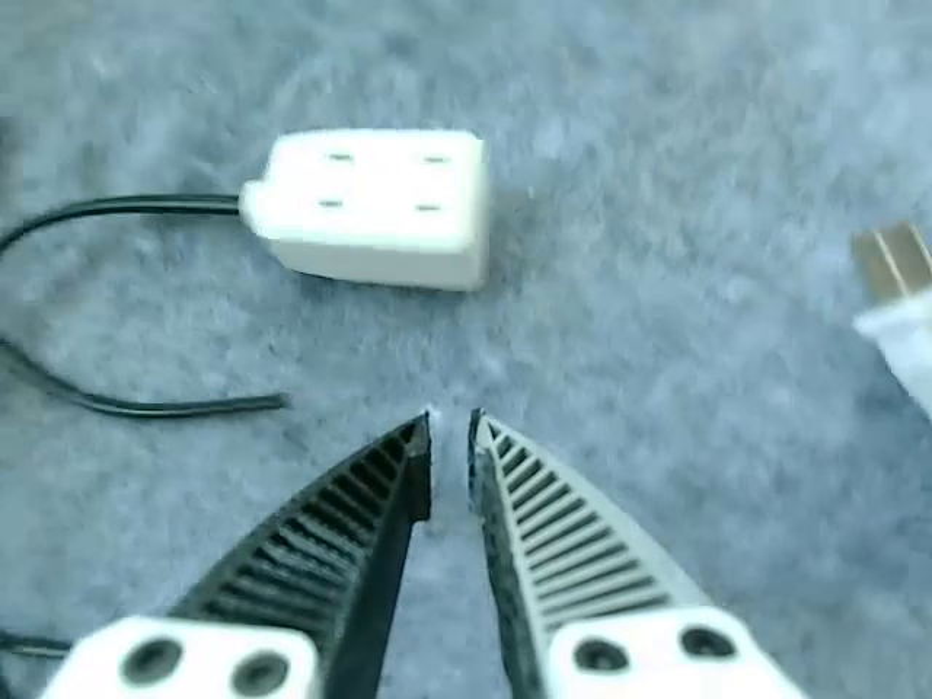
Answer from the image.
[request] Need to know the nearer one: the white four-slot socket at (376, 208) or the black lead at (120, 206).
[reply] The white four-slot socket
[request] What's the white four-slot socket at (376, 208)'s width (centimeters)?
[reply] 3.5 centimeters
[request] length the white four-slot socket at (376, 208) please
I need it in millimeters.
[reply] 57 millimeters
